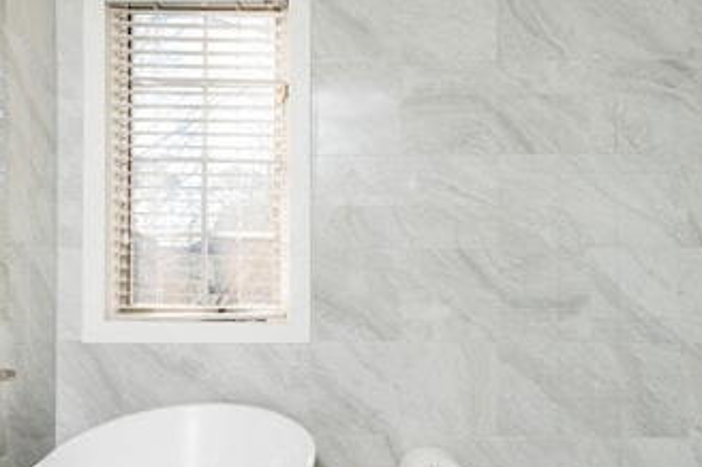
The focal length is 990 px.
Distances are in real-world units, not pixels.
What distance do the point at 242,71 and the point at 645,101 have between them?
135 centimetres

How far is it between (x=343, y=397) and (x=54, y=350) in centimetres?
98

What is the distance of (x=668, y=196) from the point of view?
10.7 feet

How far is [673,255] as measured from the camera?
326cm

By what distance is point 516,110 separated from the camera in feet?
10.8

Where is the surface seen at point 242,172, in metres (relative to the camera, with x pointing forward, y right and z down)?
(3.38, -0.37, -0.21)

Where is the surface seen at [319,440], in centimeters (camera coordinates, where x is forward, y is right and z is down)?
(327, -10, 68)

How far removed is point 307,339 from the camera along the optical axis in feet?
10.8

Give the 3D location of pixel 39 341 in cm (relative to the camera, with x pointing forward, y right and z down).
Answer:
(317, -100, 35)

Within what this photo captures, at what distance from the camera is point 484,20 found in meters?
3.33

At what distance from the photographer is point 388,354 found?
328cm

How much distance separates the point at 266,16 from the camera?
134 inches

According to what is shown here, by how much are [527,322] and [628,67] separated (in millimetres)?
902

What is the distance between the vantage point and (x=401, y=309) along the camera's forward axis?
3285mm

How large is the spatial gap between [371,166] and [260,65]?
53cm

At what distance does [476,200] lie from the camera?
329cm

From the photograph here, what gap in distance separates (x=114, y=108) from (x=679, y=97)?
189 cm

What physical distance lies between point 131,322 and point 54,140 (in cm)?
66
